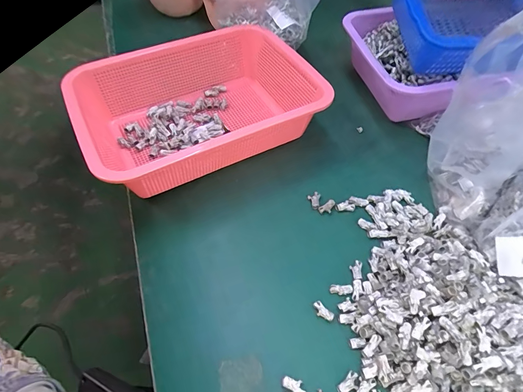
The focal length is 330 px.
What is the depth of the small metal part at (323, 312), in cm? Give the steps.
Edge pixels: (313, 303), (332, 320)
True span: about 2.6 cm
Apparent span = sqrt((332 - 313)^2 + (320 - 303)^2) = 25 px
Distance from the camera = focal length * true span / apparent span = 330 * 2.6 / 25 = 34.3 cm
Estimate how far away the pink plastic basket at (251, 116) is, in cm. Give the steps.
Edge pixels: (82, 157), (323, 76)
True span: about 33.7 cm
Apparent span = sqrt((323 - 82)^2 + (157 - 76)^2) = 254 px
Distance from the camera = focal length * true span / apparent span = 330 * 33.7 / 254 = 43.8 cm
